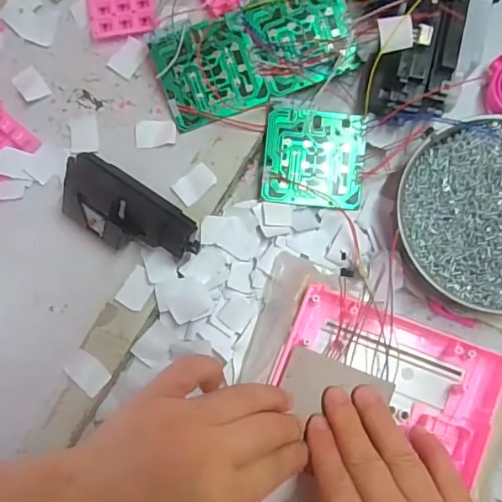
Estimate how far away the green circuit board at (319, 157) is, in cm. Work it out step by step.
Edges: (263, 154), (363, 164)
True size ≈ 7.3 cm
Size in pixels = √((363 - 263)² + (164 - 154)²) = 100 px
Focal length ≈ 480 px
Distance from the camera = focal length · true size / size in pixels = 480 · 7.3 / 100 = 35.0 cm
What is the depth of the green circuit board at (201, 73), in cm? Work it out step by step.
Edges: (191, 24), (226, 119)
True size ≈ 7.4 cm
Size in pixels = √((226 - 191)² + (119 - 24)²) = 101 px
Distance from the camera = focal length · true size / size in pixels = 480 · 7.4 / 101 = 35.2 cm
